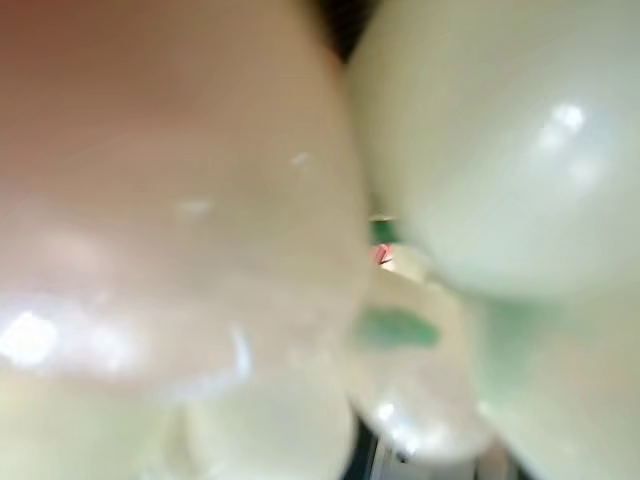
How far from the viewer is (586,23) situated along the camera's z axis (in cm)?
8.9

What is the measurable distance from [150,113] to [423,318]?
9.6 centimetres

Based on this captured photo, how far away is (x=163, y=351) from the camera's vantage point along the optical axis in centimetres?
11.7

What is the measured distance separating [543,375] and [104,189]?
126 mm

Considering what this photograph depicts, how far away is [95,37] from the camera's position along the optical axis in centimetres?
6.2

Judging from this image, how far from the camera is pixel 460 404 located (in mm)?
78

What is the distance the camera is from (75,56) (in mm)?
62

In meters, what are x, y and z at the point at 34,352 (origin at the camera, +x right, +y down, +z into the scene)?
(-0.052, 0.018, 0.061)

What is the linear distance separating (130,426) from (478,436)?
0.093m

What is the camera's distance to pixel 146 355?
115 millimetres

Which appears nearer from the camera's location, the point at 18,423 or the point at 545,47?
the point at 18,423

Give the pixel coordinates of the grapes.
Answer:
[479, 150]

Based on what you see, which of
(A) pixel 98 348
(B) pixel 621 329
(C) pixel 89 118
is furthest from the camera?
(A) pixel 98 348

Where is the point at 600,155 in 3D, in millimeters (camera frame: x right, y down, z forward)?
(50, -18, 54)

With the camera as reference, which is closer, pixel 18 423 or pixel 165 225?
pixel 18 423

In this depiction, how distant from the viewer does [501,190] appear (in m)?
0.118

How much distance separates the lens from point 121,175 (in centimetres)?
9.8

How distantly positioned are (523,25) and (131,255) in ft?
0.474
